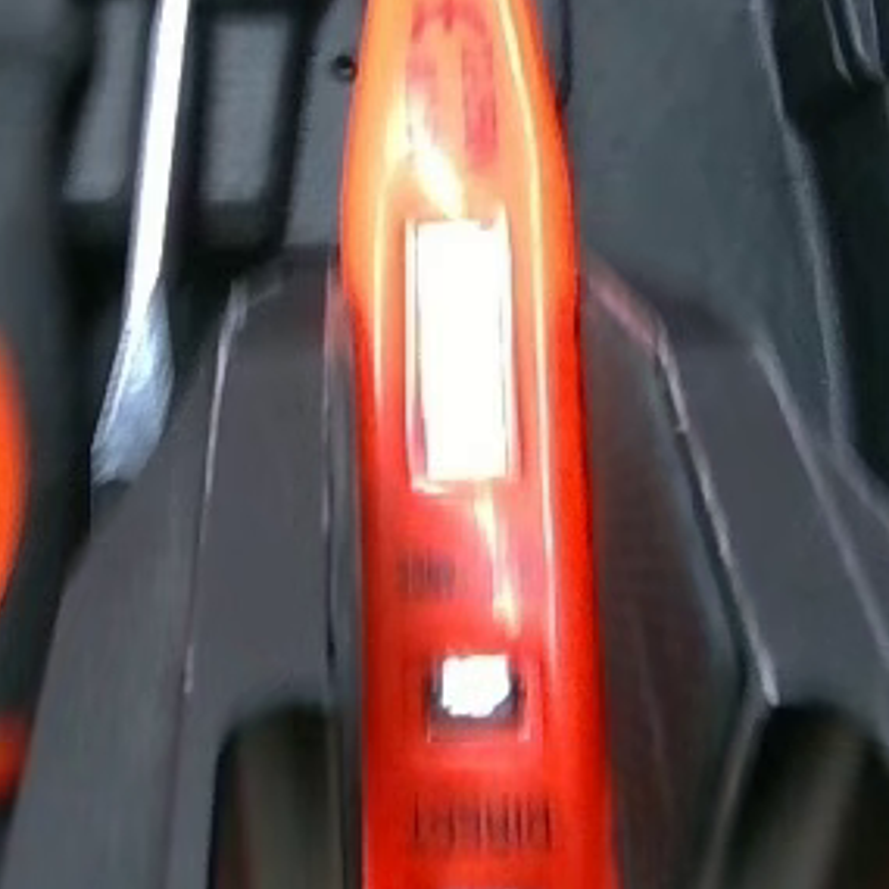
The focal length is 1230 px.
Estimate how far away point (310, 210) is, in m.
0.143
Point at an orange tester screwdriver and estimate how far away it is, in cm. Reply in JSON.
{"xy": [456, 325], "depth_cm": 8.7}
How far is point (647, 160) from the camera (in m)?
0.151
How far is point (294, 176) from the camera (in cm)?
14.4
